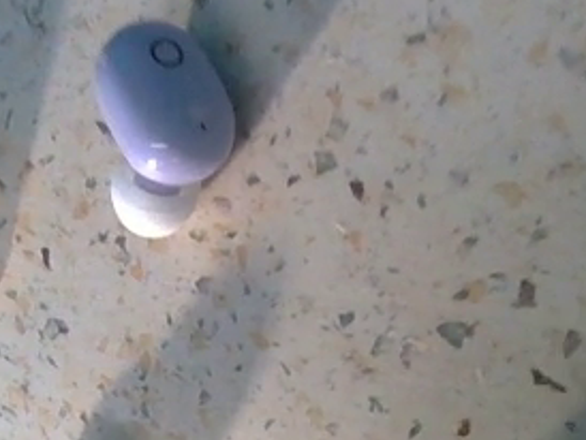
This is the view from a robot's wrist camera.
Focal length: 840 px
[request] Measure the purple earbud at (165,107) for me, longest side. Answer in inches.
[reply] 1.0 inches
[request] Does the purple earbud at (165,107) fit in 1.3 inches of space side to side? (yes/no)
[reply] yes
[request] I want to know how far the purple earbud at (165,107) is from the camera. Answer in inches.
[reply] 4.0 inches
